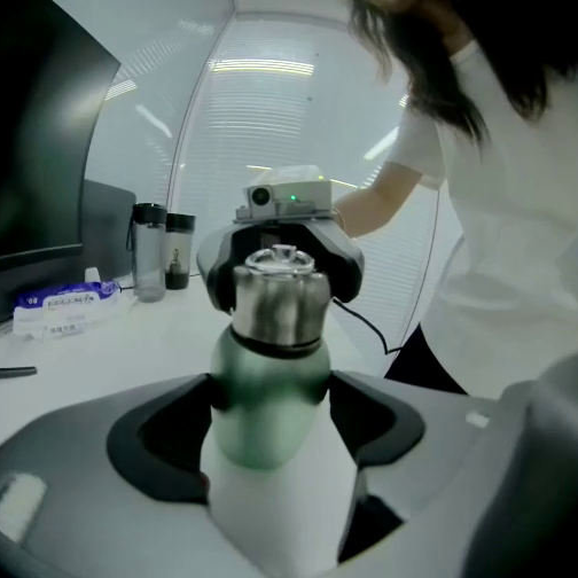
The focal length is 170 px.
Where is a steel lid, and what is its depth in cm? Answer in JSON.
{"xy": [282, 302], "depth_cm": 7.4}
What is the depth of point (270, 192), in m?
0.150
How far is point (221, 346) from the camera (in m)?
0.093
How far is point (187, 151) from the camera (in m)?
0.561
